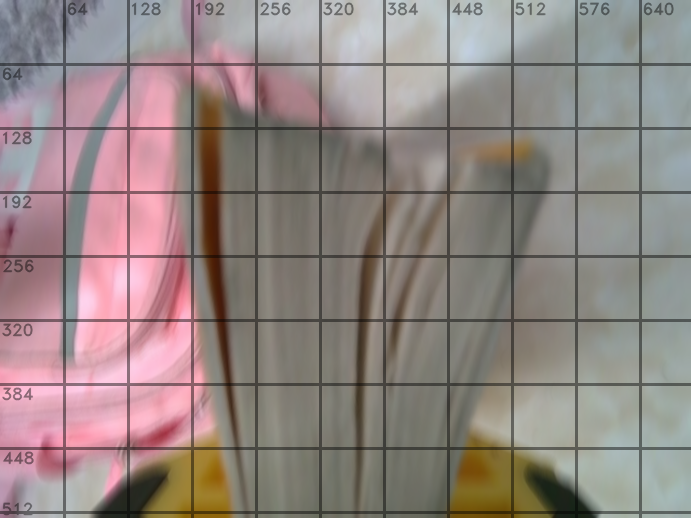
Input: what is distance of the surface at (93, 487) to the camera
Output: Approx. 37.6 cm.
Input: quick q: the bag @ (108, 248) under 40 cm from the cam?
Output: Yes.
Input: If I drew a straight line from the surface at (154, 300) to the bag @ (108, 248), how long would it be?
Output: Approx. 4.5 cm.
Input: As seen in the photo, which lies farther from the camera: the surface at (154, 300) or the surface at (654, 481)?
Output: The surface at (154, 300).
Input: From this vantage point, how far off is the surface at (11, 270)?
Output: Approx. 29.7 cm.
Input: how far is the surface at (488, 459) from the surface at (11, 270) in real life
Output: Approx. 34.8 cm.
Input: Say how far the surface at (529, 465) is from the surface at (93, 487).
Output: Approx. 43.6 cm.
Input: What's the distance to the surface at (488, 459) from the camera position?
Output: Approx. 6.6 cm.
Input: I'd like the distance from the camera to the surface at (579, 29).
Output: Approx. 25.0 cm.
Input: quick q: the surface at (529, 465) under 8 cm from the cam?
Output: Yes.
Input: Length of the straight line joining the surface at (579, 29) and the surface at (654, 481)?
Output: Approx. 24.5 cm.
